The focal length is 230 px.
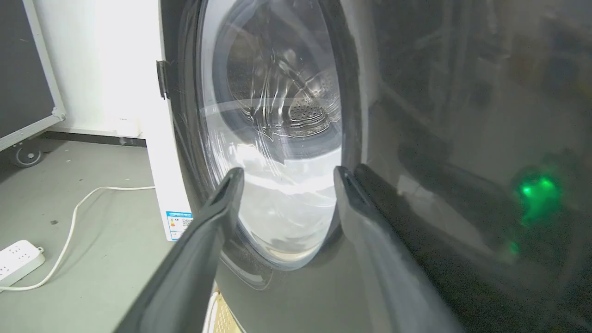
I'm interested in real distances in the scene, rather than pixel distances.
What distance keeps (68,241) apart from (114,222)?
4.47 inches

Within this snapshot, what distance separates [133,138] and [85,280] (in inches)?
27.22

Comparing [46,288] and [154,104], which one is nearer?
[154,104]

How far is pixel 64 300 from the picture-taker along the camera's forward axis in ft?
1.565

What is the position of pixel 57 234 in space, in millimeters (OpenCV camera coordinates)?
(-678, 209, 616)

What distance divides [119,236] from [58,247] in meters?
0.151

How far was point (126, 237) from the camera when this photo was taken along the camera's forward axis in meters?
0.635

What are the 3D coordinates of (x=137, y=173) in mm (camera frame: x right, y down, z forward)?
(-623, 47, 894)

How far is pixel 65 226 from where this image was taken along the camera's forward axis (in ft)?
2.109

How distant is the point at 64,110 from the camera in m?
0.902

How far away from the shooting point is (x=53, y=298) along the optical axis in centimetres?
47.6

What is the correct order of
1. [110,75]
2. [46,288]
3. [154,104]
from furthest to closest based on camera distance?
[110,75]
[46,288]
[154,104]

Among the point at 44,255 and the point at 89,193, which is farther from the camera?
the point at 89,193

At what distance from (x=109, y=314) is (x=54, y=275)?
19.8cm

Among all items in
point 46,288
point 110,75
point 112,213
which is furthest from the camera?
point 110,75

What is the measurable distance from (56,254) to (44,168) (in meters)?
0.510

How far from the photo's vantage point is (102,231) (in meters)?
0.643

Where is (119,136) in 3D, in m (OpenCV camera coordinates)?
(-0.805, -0.117, 1.027)

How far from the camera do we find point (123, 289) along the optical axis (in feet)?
1.695

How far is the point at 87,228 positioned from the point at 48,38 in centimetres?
74.6

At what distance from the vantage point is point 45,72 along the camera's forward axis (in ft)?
2.594

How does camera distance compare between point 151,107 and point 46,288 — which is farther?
point 46,288

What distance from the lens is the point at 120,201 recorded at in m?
0.753
